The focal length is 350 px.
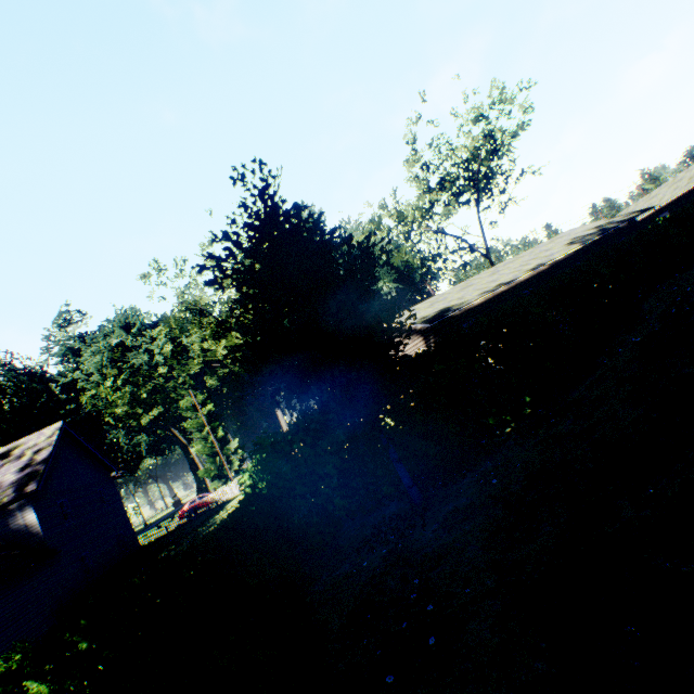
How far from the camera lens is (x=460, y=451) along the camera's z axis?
34.1 ft

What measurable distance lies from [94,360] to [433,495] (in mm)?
64271

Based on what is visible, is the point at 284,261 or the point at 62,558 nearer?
the point at 284,261

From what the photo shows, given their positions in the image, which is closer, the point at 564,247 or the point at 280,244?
the point at 280,244

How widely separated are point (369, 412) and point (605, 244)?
1078 inches

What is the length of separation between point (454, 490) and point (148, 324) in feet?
207

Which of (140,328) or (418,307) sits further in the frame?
(140,328)

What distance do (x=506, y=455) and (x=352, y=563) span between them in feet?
14.0

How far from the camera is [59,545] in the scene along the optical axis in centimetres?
1948

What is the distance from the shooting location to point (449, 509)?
285 inches

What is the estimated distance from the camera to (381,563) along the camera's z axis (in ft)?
21.7

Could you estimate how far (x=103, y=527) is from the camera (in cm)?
2427

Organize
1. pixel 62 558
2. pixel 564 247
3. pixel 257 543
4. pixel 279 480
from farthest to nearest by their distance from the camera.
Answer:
pixel 564 247, pixel 62 558, pixel 279 480, pixel 257 543

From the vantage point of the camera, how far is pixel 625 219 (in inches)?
1001

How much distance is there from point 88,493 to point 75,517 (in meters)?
2.78

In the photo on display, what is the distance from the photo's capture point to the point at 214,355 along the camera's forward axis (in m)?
31.7

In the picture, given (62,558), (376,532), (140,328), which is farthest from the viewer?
(140,328)

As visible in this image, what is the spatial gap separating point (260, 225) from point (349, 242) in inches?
91.1

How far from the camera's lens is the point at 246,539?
608cm

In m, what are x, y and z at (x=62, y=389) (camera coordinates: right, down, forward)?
(-47.73, 7.18, 58.19)

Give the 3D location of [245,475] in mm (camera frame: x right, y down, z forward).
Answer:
(-4394, 5569, 15039)

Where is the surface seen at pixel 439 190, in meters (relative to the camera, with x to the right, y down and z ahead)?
(10.08, -17.03, 37.72)

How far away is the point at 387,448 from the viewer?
739cm
